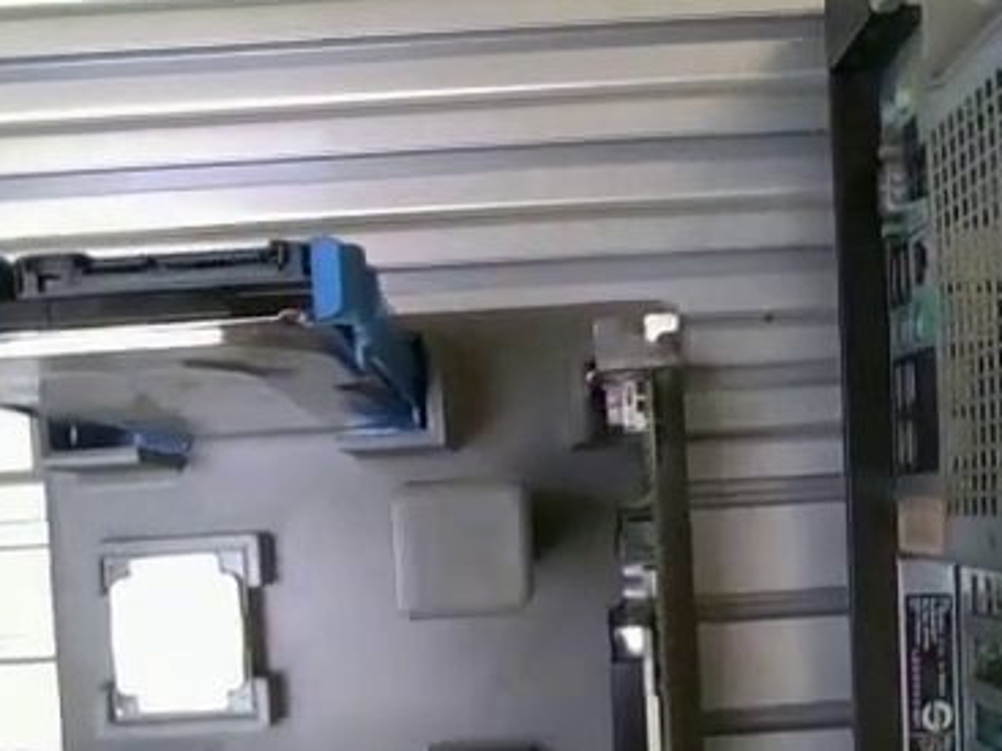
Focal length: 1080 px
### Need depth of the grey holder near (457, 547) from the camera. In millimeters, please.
Approximately 223 mm.

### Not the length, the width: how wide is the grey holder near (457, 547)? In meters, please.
Approximately 0.029 m.

